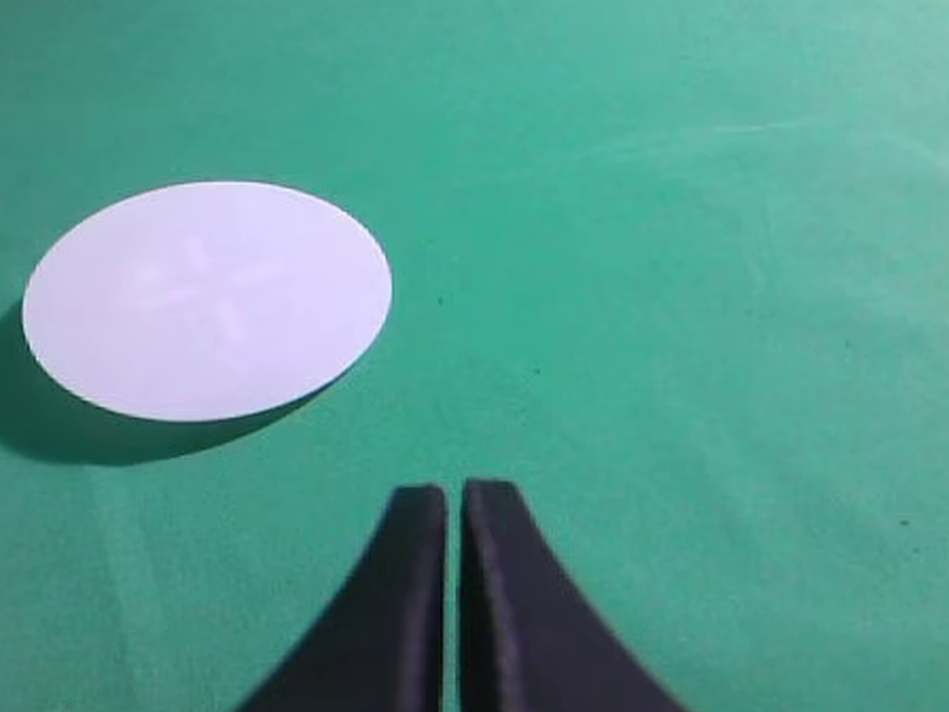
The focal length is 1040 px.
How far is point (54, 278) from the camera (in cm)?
34.7
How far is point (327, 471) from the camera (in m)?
0.288
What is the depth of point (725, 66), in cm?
43.3
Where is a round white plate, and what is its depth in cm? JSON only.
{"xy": [200, 301], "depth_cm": 34.0}
